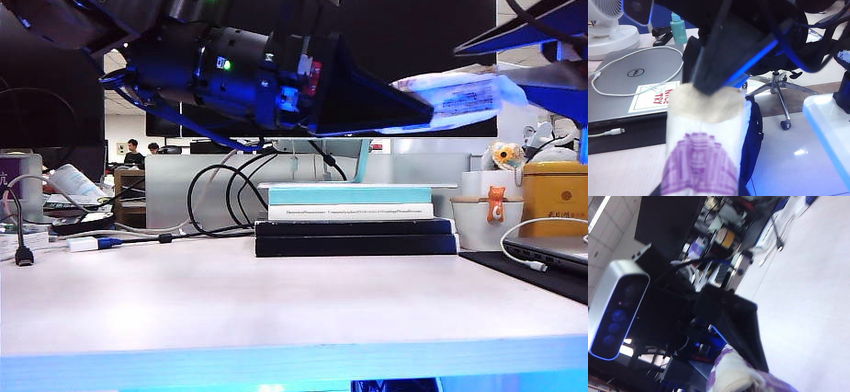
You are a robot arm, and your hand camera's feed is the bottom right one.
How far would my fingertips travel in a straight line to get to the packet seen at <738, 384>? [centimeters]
1.4 centimeters.
